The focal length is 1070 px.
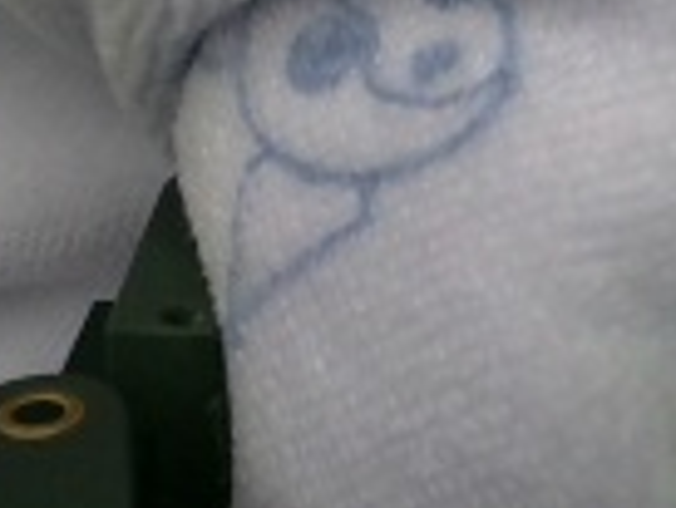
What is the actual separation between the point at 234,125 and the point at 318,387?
18mm

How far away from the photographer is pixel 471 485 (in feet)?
0.222

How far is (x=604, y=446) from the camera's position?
0.218 feet

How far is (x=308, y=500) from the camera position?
7.2 centimetres

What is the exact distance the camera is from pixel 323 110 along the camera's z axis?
0.226 feet

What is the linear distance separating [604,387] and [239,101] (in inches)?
1.19

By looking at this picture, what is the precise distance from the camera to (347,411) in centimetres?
7.0

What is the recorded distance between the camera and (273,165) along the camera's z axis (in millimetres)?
71

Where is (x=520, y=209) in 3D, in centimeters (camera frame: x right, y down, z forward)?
(1.1, -0.3, 6.5)

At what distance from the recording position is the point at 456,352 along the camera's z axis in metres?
0.067

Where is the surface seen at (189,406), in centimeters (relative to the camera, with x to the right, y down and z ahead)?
(-1.1, 1.1, 7.7)

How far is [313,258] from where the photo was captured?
0.070m

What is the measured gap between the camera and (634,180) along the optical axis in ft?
0.211

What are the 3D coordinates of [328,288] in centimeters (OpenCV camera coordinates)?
(-0.1, 0.2, 7.0)
